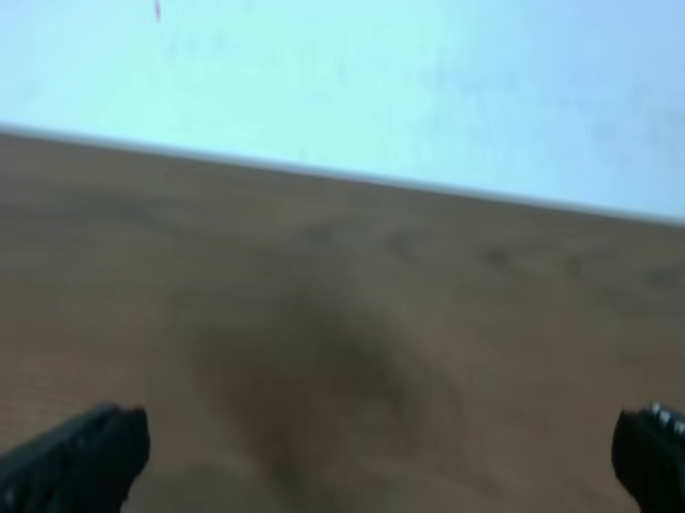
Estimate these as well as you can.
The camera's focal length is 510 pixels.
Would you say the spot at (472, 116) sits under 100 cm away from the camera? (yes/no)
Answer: Yes
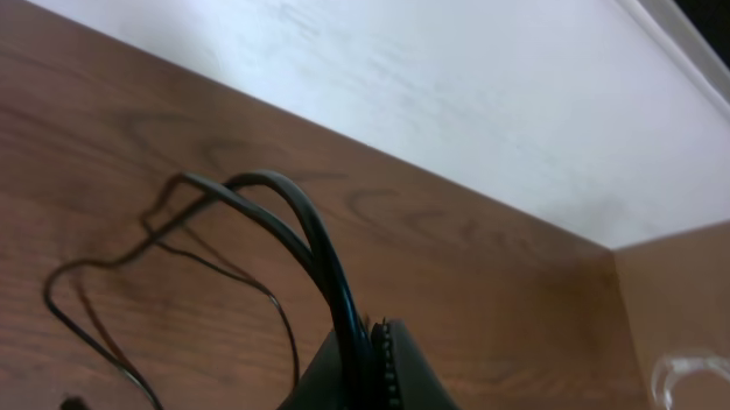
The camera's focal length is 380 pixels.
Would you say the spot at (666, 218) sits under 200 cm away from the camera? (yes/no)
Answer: Yes
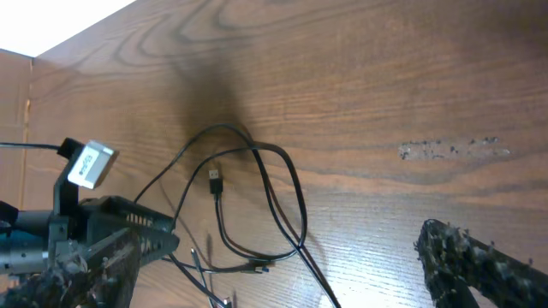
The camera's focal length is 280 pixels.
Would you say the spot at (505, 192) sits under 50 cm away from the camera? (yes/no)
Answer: Yes
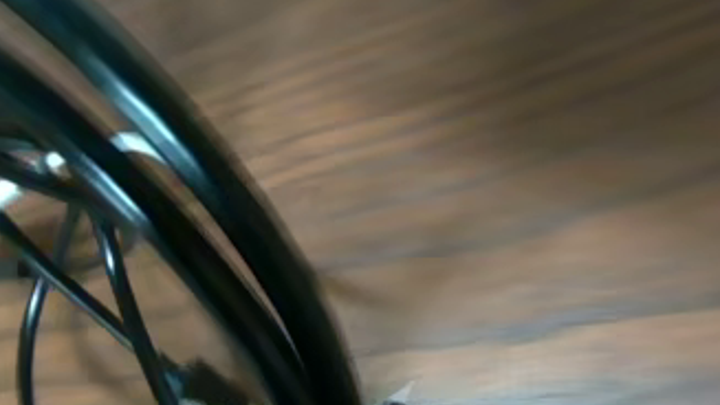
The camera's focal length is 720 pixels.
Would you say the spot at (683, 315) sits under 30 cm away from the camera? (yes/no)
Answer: Yes
